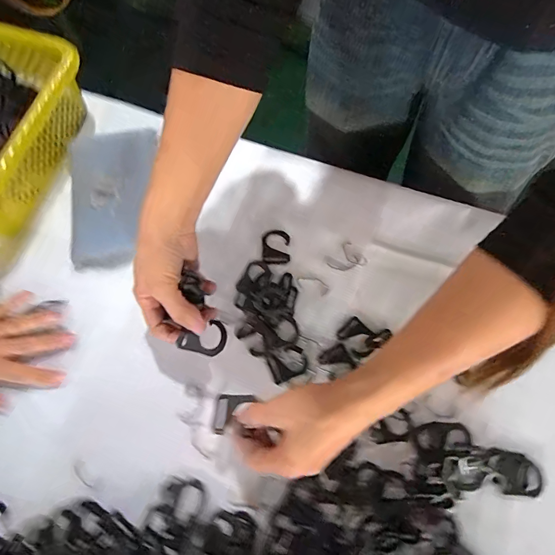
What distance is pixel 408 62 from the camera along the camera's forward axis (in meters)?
0.41

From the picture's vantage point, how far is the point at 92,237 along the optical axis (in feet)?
1.46

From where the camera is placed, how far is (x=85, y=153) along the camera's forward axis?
47.9 centimetres

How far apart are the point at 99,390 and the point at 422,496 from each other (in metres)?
0.35

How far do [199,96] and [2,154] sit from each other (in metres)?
0.25

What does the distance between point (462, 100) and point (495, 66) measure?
5.1 centimetres

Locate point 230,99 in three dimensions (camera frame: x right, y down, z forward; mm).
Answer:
(-40, -149, 319)

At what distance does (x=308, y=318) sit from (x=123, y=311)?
216 mm

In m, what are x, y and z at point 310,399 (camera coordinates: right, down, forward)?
(0.024, 0.090, 0.280)

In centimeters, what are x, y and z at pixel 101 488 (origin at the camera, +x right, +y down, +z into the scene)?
(-17.6, 21.1, 38.2)

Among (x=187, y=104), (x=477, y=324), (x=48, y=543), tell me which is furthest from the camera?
(x=48, y=543)

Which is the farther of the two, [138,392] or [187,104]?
[138,392]

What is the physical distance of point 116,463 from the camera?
390 millimetres

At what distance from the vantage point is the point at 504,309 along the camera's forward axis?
237mm

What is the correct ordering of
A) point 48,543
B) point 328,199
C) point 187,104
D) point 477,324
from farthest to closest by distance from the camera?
point 328,199 → point 48,543 → point 187,104 → point 477,324

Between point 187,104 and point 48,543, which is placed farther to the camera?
point 48,543

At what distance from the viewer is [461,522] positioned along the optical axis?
1.212 ft

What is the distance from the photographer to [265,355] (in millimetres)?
422

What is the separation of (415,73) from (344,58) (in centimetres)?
8.1

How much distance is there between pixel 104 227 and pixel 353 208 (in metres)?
0.30

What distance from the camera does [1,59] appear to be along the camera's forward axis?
1.641ft

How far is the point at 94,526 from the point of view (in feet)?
1.20

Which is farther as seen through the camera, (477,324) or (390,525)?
(390,525)
